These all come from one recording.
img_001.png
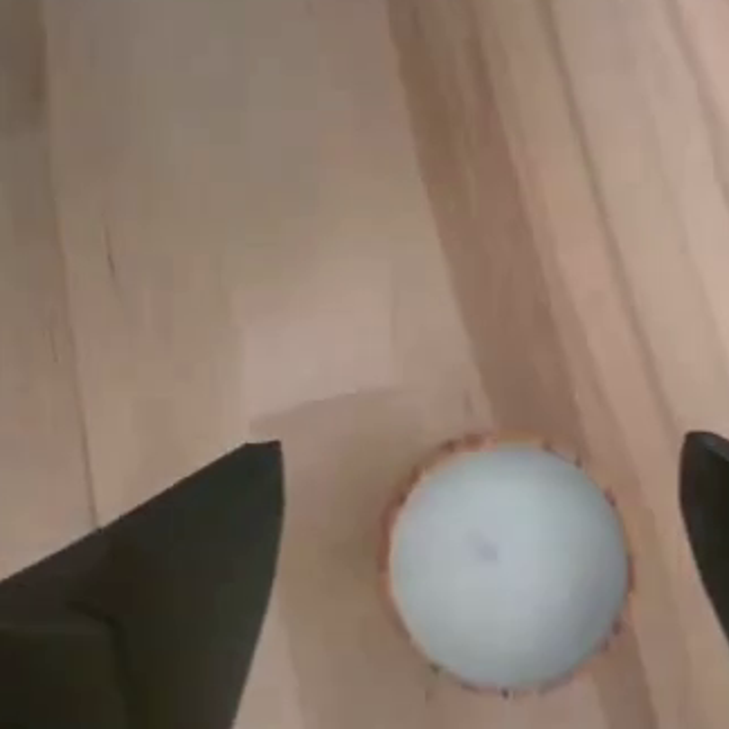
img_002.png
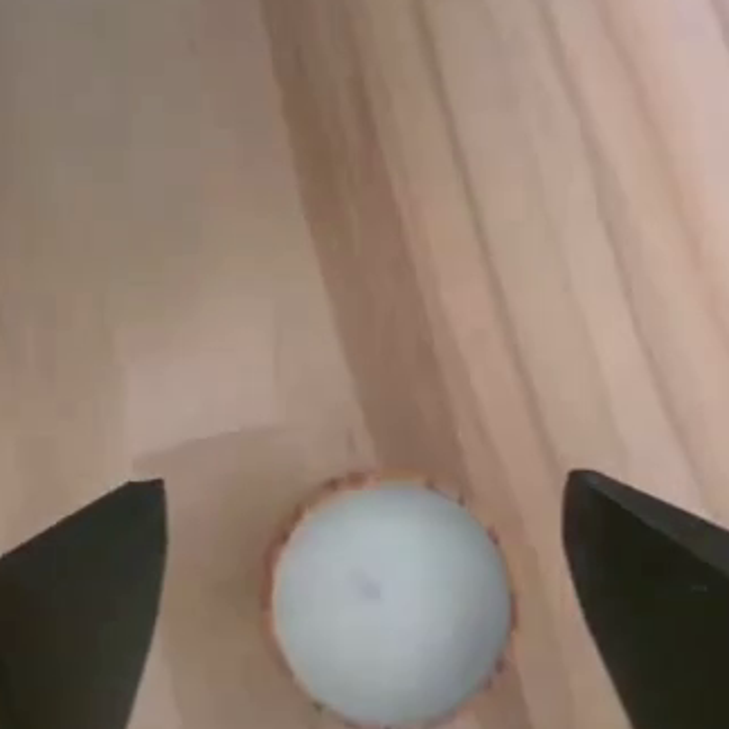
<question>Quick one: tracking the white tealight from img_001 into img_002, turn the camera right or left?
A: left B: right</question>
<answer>A</answer>
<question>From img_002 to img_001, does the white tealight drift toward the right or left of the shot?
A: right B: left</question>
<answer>A</answer>
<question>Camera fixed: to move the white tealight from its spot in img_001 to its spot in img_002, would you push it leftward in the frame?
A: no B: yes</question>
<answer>B</answer>
